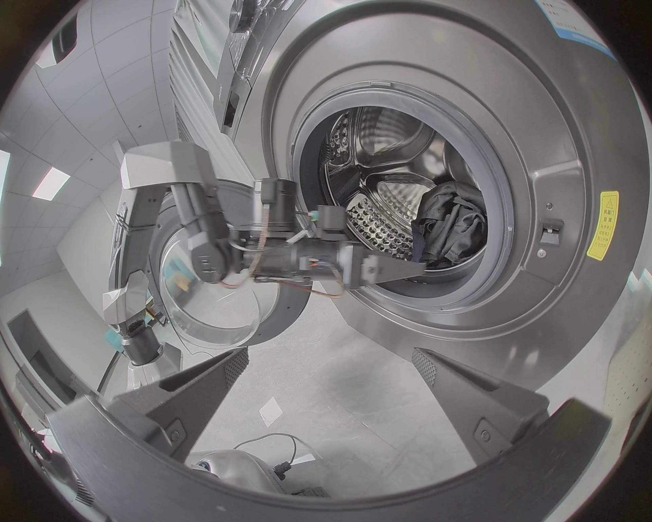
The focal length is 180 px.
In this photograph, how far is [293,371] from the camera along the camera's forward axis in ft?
2.028

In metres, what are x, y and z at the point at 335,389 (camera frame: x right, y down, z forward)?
(0.029, 0.419, 0.494)

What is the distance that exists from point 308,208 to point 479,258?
0.292 meters

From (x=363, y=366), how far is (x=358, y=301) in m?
0.271

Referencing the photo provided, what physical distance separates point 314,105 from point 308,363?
73.9 centimetres

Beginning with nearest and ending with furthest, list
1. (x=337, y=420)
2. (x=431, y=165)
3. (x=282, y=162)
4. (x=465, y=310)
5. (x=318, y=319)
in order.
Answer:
(x=465, y=310)
(x=282, y=162)
(x=431, y=165)
(x=337, y=420)
(x=318, y=319)

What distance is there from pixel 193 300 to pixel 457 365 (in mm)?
522

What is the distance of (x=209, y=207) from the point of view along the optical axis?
191mm

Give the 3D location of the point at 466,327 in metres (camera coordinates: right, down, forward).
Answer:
(0.207, 0.099, 0.209)

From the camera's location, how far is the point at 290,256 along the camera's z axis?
0.204m

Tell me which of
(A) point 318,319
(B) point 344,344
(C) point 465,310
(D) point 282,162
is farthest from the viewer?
(A) point 318,319

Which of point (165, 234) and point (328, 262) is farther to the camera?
point (165, 234)

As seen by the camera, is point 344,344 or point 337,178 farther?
point 344,344

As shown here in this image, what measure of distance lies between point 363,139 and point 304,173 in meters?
0.308

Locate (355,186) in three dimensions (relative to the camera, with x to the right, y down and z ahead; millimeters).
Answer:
(92, -235, 527)

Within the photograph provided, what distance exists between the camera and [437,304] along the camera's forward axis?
8.98 inches

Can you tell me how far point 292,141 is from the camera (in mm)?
222

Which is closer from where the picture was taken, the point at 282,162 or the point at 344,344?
the point at 282,162

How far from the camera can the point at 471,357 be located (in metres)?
0.224

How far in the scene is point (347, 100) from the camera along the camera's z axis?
129mm

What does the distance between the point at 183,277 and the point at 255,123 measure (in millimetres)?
369

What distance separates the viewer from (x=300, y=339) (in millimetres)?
743

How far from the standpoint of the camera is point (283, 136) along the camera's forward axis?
0.235 m
